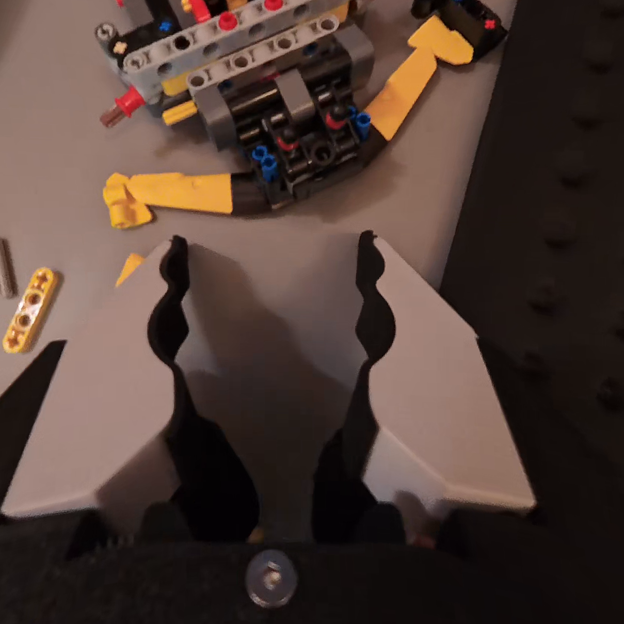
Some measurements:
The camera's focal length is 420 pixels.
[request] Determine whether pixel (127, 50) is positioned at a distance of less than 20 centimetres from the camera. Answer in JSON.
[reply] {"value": true}
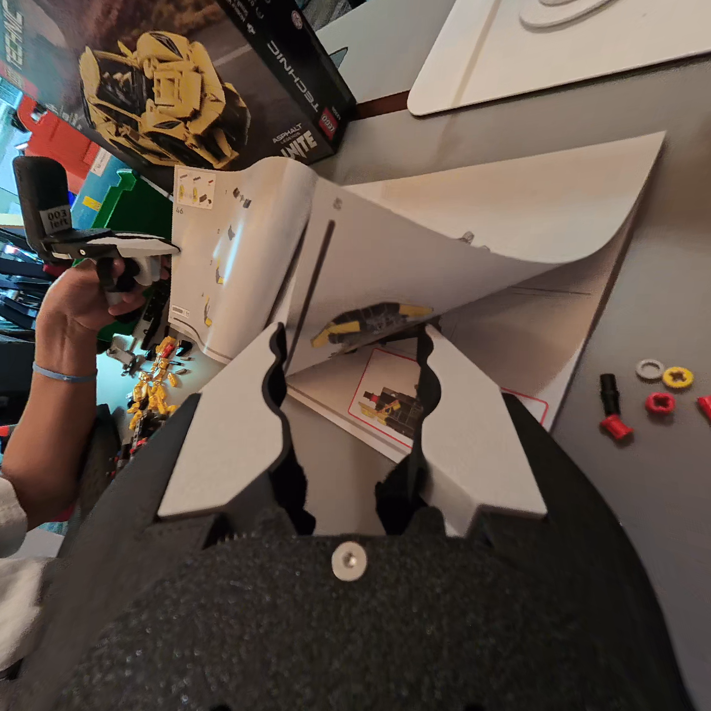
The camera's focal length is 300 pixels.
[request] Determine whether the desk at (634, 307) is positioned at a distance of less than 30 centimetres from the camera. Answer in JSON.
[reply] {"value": true}
